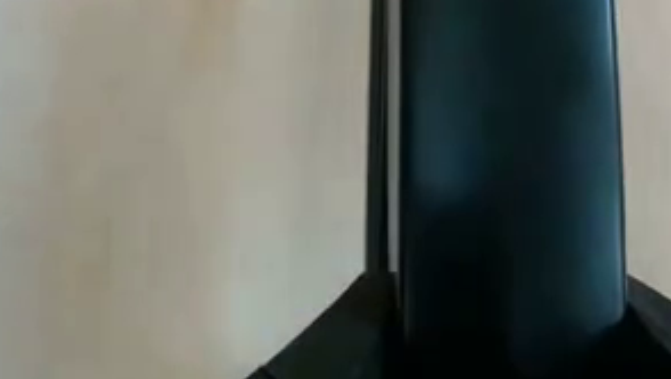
Compute the depth of pixel 236,10 in camera coordinates. Reply in plain English.
Along the camera's viewing axis, pixel 236,10 is 20.4 cm out.
What is the depth value of pixel 350,263? Reply in plain English.
The camera sees pixel 350,263 at a depth of 18.8 cm.
From this vantage point, how far off is pixel 421,131? Reply in plain English.
Pixel 421,131 is at a depth of 8.8 cm.
Could you tell me how far apart pixel 421,122 and pixel 421,131 really are? Reply in plain English.
The vector from pixel 421,122 to pixel 421,131 has a length of 0.1 cm.
Depth estimate for pixel 418,35, please. Reply in plain English.
Relative to the camera, pixel 418,35 sits at a depth of 8.9 cm.
Of pixel 421,122 and pixel 131,110, which one is farther from the camera? Reply in plain English.
Between pixel 131,110 and pixel 421,122, the more distant from the lens is pixel 131,110.
